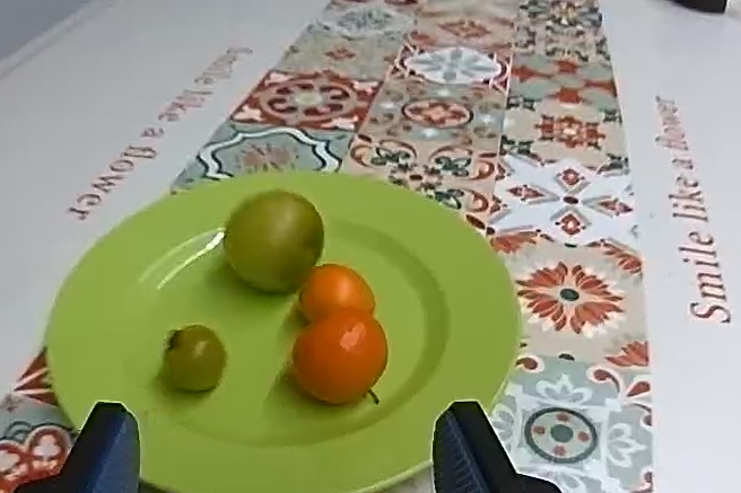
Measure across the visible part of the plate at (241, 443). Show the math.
Real size ≈ 21.3 cm
Opposite edges: (46, 340), (517, 340)
Size in pixels = 517 - 46 = 471 px
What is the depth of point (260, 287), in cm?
34.1
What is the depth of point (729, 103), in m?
0.509
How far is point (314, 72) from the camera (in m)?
0.575
